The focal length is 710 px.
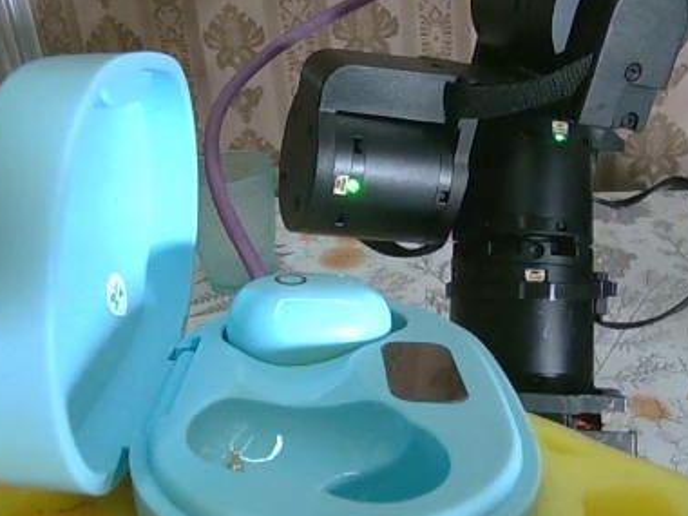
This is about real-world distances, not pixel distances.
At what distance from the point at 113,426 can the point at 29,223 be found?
27mm

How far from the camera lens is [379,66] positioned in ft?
0.802

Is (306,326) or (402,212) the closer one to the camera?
(306,326)

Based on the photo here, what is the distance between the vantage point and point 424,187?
25.4 centimetres

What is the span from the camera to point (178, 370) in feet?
0.260

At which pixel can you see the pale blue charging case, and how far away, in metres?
(339,480), 0.066 metres

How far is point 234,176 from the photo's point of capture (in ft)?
1.829

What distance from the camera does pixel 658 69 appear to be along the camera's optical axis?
24.1 cm

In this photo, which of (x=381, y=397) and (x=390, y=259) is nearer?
(x=381, y=397)

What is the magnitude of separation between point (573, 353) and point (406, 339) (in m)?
0.196

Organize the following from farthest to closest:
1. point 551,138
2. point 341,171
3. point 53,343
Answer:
point 551,138 > point 341,171 > point 53,343

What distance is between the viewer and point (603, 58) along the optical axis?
23.3 centimetres

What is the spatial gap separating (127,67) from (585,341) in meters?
0.236

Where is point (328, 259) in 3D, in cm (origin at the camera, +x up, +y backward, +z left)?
(-0.1, -60.3, 1.3)

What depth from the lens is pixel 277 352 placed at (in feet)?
0.274

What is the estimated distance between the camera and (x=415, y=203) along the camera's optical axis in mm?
255

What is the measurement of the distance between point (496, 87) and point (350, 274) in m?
0.341

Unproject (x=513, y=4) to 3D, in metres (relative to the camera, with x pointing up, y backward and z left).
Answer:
(0.095, -0.259, -0.064)
